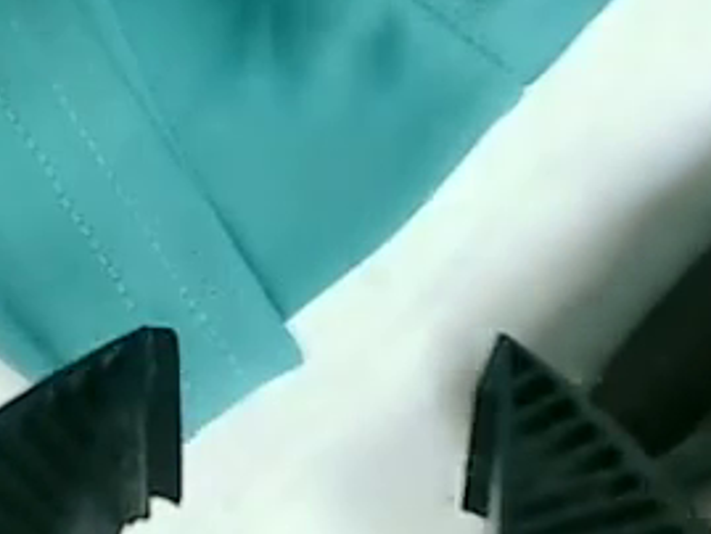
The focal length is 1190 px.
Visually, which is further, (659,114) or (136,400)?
(659,114)

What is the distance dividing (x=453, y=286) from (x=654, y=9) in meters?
0.053

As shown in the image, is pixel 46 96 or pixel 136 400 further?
pixel 46 96

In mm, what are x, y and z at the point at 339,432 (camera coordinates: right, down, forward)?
(-3, 27, 194)

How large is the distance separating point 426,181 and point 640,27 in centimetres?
4.1

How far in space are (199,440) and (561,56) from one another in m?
0.082

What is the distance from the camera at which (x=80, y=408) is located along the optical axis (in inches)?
4.61

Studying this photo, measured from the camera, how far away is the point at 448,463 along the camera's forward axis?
20.2 centimetres

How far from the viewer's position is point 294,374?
0.188m

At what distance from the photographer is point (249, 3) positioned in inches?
6.59

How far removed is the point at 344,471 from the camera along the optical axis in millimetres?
197

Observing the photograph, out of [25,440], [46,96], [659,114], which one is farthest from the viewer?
[659,114]

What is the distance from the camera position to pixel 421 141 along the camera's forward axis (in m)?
0.182

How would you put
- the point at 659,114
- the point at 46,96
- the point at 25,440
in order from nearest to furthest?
the point at 25,440
the point at 46,96
the point at 659,114

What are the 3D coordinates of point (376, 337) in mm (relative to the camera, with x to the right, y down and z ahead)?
(3, 11, 191)

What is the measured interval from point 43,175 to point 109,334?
0.087 feet

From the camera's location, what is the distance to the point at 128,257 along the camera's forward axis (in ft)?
0.570

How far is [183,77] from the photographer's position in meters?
0.168

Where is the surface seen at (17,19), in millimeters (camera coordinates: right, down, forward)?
(-46, -34, 158)

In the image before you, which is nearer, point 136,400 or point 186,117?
point 136,400

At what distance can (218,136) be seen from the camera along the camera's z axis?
0.564 feet
